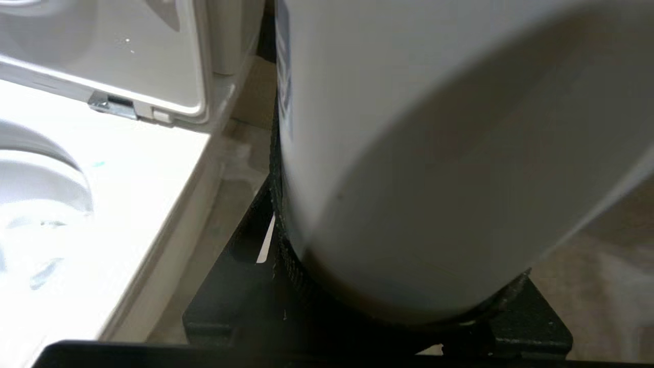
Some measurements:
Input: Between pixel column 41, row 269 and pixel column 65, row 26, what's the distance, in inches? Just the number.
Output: 12.4
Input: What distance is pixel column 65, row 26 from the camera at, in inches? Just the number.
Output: 12.0
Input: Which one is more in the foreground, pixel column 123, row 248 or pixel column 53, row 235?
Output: pixel column 123, row 248
